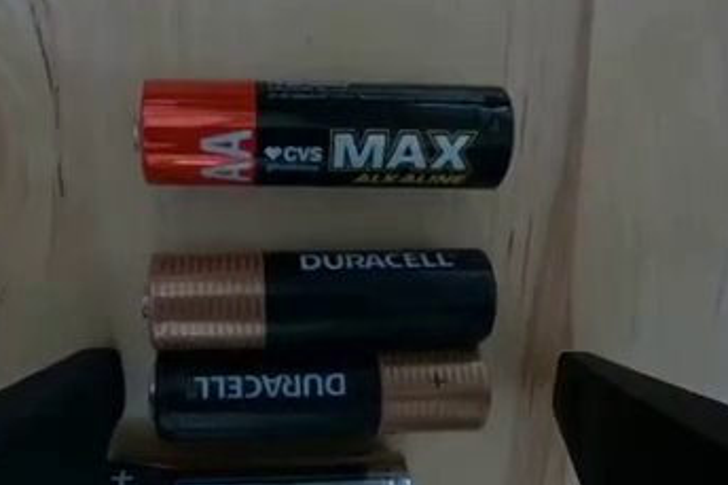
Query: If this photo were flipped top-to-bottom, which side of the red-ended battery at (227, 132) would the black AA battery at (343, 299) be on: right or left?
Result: right
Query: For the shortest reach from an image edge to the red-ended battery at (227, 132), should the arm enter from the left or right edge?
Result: left
